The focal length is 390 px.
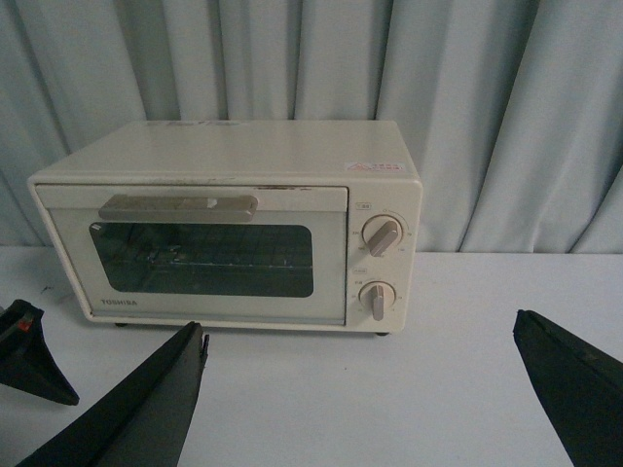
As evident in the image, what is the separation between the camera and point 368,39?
0.45 metres

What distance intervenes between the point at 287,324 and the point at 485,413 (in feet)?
0.70

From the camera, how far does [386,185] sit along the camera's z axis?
0.33m

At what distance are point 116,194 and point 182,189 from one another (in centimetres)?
6.4

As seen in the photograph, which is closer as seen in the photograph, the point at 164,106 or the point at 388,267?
the point at 388,267

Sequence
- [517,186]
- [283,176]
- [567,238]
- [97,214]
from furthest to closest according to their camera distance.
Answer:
1. [567,238]
2. [517,186]
3. [97,214]
4. [283,176]

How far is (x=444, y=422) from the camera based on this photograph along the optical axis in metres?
0.36

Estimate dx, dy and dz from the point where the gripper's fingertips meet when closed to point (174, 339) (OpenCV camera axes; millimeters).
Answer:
(-40, 1, -11)

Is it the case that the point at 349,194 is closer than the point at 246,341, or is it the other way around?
the point at 349,194

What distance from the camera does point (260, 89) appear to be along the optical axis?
47.6 cm

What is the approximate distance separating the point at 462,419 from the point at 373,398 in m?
0.09

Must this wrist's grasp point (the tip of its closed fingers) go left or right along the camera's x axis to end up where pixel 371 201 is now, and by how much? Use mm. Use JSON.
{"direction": "right", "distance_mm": 44}

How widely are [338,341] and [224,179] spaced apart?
9.04 inches

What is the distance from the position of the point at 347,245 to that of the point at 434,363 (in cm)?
17.2

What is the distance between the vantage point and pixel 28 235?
2.041 ft

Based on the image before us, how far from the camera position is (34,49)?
0.46 m

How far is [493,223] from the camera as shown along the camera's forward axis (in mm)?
572

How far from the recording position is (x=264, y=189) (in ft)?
1.10

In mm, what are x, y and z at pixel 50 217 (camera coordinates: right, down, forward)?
(-252, -20, 370)

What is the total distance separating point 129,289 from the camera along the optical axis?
41.7 centimetres

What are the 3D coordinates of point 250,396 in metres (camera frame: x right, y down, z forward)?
(-0.061, 0.158, 0.385)

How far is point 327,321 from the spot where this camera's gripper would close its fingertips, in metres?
0.33

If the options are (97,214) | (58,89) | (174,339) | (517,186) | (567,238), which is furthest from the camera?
(567,238)

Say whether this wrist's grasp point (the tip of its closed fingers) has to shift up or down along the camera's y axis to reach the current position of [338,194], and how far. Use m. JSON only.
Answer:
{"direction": "up", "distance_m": 0.060}

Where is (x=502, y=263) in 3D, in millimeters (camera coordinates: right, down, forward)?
(286, 37, 579)

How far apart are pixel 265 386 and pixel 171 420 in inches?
13.13
